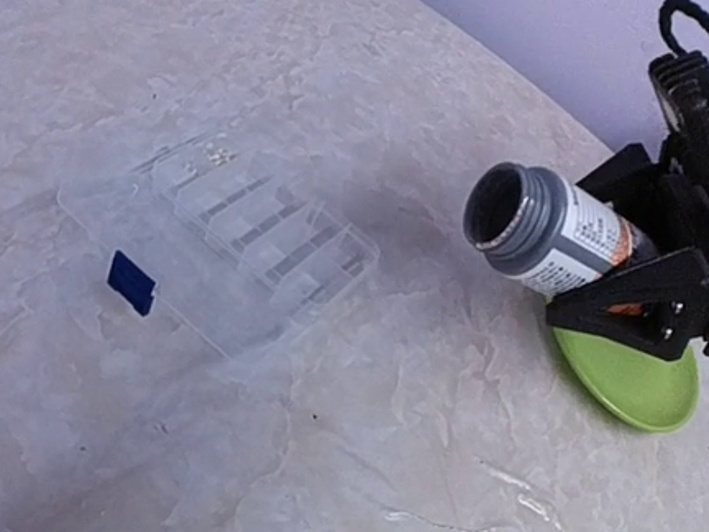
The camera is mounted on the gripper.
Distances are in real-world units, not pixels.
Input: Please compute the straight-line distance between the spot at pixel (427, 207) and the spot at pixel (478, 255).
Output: ~4.8 centimetres
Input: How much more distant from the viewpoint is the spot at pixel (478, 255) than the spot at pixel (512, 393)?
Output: ~6.3 centimetres
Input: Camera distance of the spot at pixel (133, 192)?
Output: ~31.1 centimetres
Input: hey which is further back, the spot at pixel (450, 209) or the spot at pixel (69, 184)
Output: the spot at pixel (450, 209)
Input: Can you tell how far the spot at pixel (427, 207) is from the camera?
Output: ~39.8 centimetres
